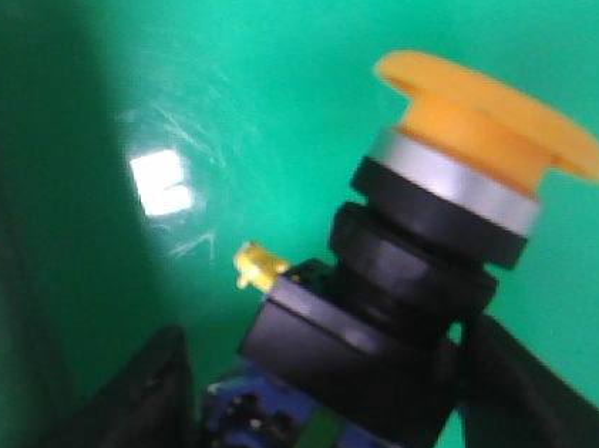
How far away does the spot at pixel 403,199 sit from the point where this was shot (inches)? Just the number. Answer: 3.8
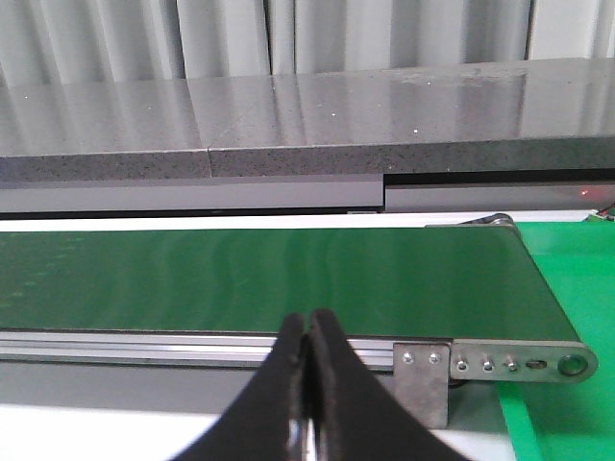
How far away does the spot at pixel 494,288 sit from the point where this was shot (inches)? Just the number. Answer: 13.1
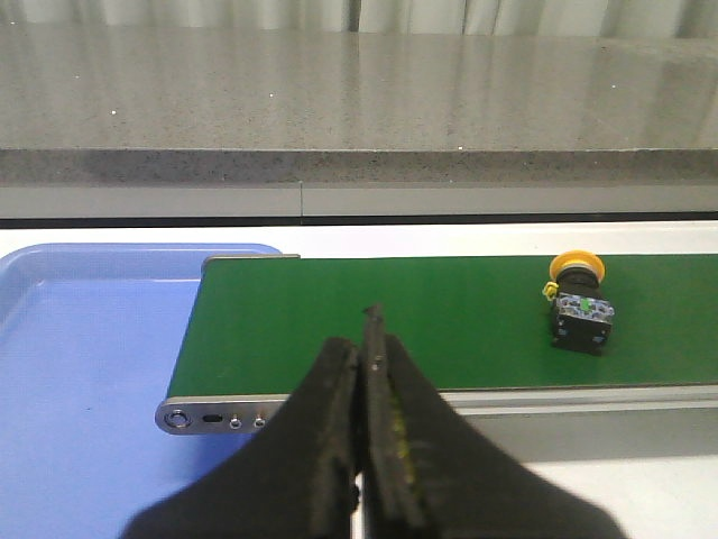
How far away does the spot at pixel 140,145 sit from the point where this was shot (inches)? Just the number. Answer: 22.9
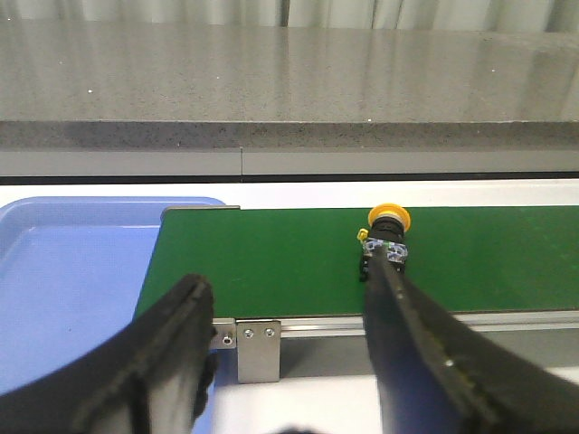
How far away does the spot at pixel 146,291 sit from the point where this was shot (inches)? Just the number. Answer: 14.0
